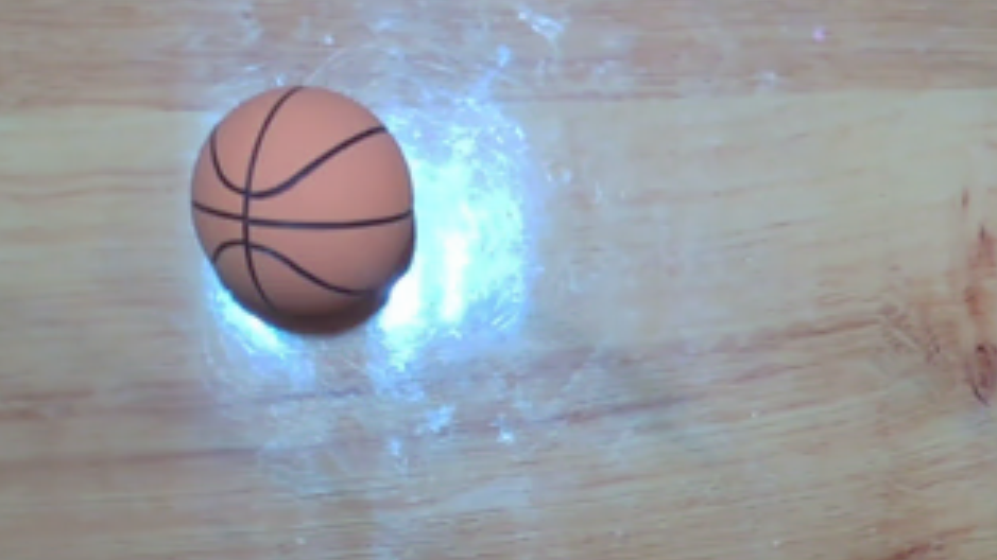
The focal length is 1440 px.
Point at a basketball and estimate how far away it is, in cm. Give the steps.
Location: (304, 179)
Edge pixels: (302, 87), (302, 319)
Size in pixels = 319 - 87 = 232 px
Actual size ≈ 6.0 cm
Depth = focal length · actual size / size in pixels = 1440 · 6.0 / 232 = 37.2 cm
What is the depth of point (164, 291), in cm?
42.4
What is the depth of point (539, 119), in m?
0.422
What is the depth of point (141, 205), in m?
0.423
